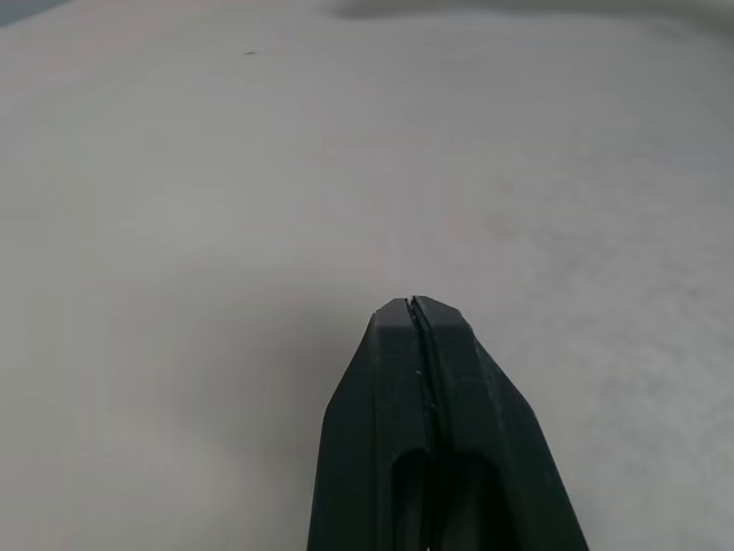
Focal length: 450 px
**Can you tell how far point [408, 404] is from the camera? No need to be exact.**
approx. 6 cm

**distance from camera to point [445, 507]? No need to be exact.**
approx. 6 cm

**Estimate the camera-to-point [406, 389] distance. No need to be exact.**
approx. 6 cm

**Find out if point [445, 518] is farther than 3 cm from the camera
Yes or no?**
yes

